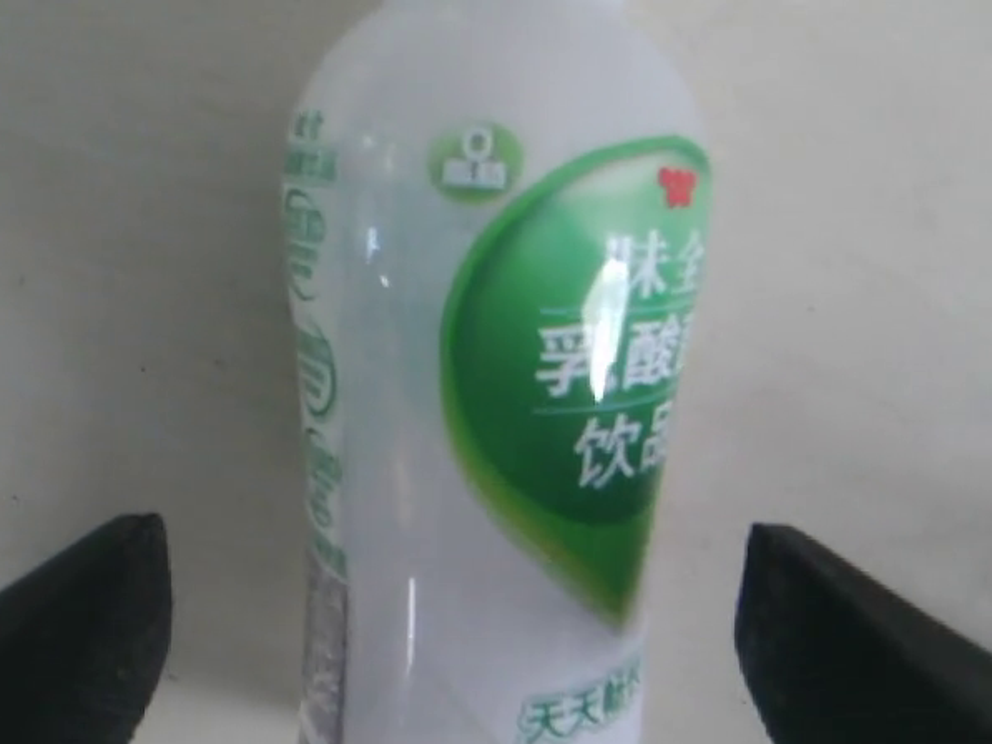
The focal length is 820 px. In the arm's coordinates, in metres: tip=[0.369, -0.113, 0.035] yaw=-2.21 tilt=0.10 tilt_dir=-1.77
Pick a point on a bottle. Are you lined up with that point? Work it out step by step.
Bottle: pixel (477, 417)
Where the gripper would land: (468, 579)
Gap right in the image ≈ 0.001 m
Gap up in the image ≈ 0.028 m
Image right, in the arm's axes = (cos(yaw), sin(yaw)) = (cos(-2.21), sin(-2.21)) = (-0.597, -0.803)
Image up, in the arm's axes = (-sin(yaw), cos(yaw)) = (0.803, -0.597)
Move = gap right × image right + gap up × image up = 0.001 × (-0.597, -0.803) + 0.028 × (0.803, -0.597) = (0.022, -0.018) m
Target = tip + move = (0.369, -0.113) + (0.022, -0.018) = (0.391, -0.131) m
Distance to move = √(0.022² + (-0.018)²) = 0.028 m
Lined up (within 0.02 m)? 0.028 ≥ 0.02, so no
